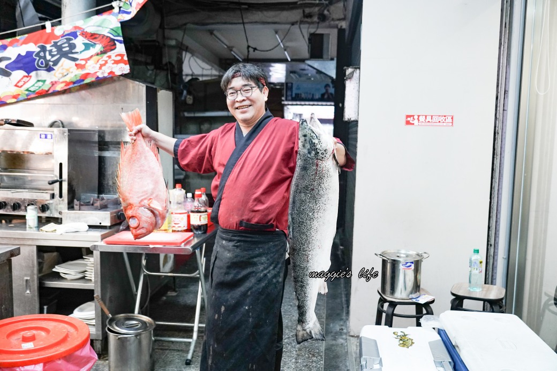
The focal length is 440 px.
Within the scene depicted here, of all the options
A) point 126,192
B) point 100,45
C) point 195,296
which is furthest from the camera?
point 195,296

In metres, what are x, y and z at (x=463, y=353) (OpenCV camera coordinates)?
(0.78, 0.71, 1.85)

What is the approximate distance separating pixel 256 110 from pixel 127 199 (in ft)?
2.46

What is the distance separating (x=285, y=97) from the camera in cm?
962

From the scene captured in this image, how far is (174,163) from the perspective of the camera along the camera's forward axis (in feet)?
19.1

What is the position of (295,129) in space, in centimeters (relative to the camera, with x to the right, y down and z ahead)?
(9, -28, 223)

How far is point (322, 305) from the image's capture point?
490cm

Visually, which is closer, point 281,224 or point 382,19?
point 281,224

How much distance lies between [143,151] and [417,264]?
204 cm

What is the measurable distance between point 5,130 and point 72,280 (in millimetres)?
1548

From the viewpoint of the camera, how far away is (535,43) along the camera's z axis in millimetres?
3250

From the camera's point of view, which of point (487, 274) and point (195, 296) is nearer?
point (487, 274)

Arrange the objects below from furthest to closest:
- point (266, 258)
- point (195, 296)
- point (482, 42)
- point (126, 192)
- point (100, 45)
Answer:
point (195, 296) → point (100, 45) → point (482, 42) → point (266, 258) → point (126, 192)

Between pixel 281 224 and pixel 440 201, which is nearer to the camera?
pixel 281 224

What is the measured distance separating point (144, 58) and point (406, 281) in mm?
5330

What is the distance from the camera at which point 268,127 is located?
2230 millimetres

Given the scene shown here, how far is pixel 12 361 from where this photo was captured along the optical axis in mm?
1841

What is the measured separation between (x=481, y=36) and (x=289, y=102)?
6267mm

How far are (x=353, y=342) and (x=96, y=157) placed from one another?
121 inches

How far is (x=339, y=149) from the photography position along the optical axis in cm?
172

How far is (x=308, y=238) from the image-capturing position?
5.53 ft

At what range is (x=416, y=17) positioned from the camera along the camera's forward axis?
355cm

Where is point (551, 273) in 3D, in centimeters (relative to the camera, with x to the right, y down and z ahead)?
(179, 58, 287)
